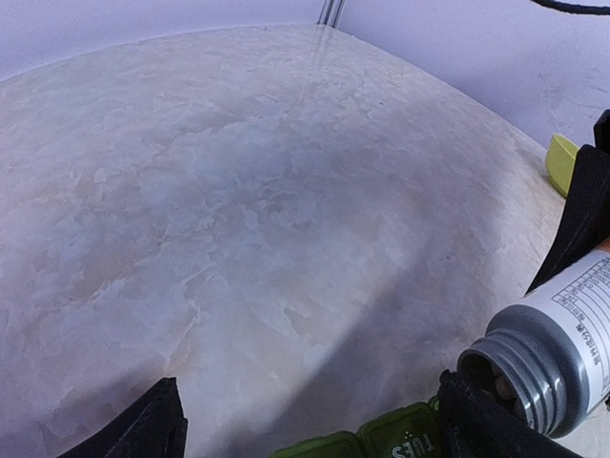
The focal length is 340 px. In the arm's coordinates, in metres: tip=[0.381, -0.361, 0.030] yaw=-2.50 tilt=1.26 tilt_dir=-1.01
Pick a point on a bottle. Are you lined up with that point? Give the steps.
Bottle: at (540, 358)
Spot straight below the gripper: (292, 414)
Offset right in the image ≈ 0.055 m
Offset up in the image ≈ -0.005 m (measured parallel to the ground, though from here the point appears above the landing spot)
Image right, in the arm's axes = (cos(yaw), sin(yaw)) = (cos(-2.50), sin(-2.50)) = (-0.801, -0.598)
Image up, in the arm's axes = (-sin(yaw), cos(yaw)) = (0.598, -0.801)
Move = offset right · image right + offset up · image up = 0.055 · (-0.801, -0.598) + (-0.005) · (0.598, -0.801) = (-0.047, -0.029) m
Goal = tip + move = (0.381, -0.361) + (-0.047, -0.029) = (0.334, -0.390) m
Length of the move = √((-0.047)² + (-0.029)²) = 0.055 m
Lined up (within 0.02 m)? 0.055 ≥ 0.02, so no
